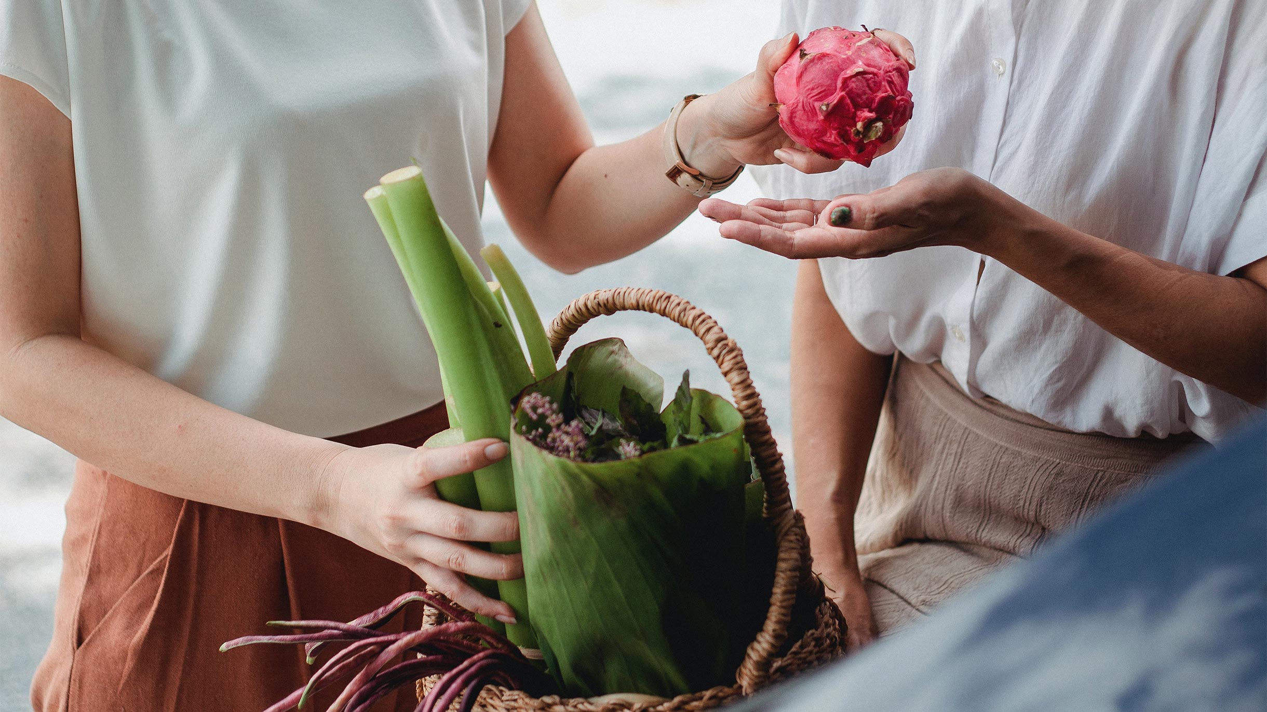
The image puts the dragon fruit seen at (843, 94) at a depth of 818 millimetres.
A string stretched from the dragon fruit seen at (843, 94) to the surface at (251, 551) would measure 556 millimetres.
Comparing the surface at (1029, 4) with the surface at (1186, 525), the nearer to the camera is the surface at (1186, 525).
From the lens, the surface at (346, 162) is about 896 millimetres away.
The segment joining the surface at (1186, 525) and the surface at (346, 162) has a length of 688 millimetres.
The surface at (251, 551) appears at a camera distance of 916 millimetres.
